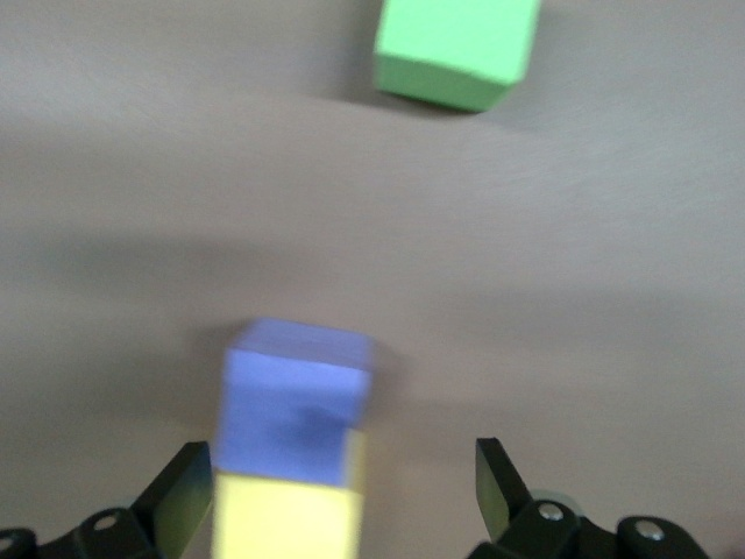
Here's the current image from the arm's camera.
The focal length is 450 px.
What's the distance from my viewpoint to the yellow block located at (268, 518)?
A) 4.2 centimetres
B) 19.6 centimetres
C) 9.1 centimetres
B

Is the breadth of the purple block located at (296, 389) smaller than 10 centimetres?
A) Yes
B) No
A

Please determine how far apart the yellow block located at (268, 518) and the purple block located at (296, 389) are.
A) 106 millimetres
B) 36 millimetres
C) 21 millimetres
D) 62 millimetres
D

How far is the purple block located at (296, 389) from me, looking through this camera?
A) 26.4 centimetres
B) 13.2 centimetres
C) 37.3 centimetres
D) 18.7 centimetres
D

